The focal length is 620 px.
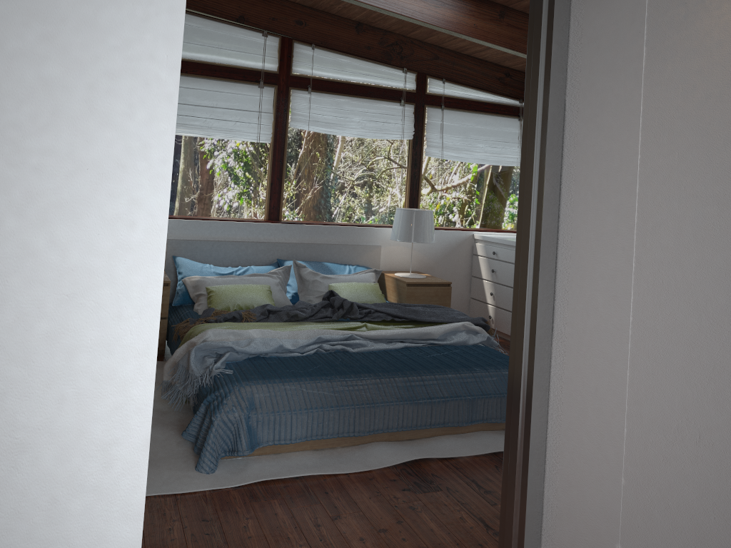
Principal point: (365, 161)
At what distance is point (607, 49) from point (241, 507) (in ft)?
7.03

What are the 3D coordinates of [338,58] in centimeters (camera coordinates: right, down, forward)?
(-24, -94, 568)

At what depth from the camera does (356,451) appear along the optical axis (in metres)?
2.96

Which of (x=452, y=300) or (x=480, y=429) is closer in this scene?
(x=480, y=429)

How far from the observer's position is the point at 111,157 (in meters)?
0.55

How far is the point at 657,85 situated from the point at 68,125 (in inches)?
43.6

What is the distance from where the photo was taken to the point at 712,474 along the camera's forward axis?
107 cm

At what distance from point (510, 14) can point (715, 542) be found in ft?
13.7

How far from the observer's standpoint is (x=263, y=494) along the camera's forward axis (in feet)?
8.27

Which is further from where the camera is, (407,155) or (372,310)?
(407,155)

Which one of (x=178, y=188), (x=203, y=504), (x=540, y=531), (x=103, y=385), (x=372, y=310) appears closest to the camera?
(x=103, y=385)

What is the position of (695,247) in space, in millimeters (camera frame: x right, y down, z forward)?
(604, 158, 1139)

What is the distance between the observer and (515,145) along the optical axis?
644 centimetres

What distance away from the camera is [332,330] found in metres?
3.72

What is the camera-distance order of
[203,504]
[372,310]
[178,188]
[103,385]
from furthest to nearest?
1. [178,188]
2. [372,310]
3. [203,504]
4. [103,385]

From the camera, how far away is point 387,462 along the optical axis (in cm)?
286

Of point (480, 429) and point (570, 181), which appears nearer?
point (570, 181)

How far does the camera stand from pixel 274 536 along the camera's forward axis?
87.7 inches

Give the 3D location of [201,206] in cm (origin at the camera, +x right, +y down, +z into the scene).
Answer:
(-137, 38, 522)

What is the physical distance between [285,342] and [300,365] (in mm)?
251

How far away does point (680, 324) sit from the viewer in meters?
1.15

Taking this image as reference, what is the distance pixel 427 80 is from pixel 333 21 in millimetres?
1078

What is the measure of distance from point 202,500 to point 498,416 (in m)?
1.60
